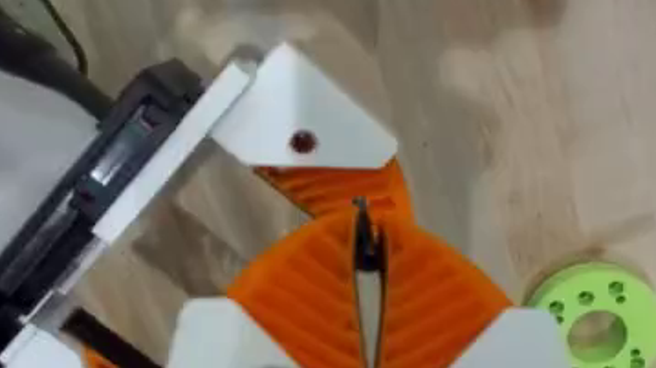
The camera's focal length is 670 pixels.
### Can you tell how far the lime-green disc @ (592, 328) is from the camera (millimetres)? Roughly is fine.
425 millimetres

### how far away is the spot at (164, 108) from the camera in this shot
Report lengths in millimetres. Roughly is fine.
204 millimetres

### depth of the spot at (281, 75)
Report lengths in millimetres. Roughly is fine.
215 millimetres

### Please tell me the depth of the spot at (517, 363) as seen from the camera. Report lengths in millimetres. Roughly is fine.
125 millimetres

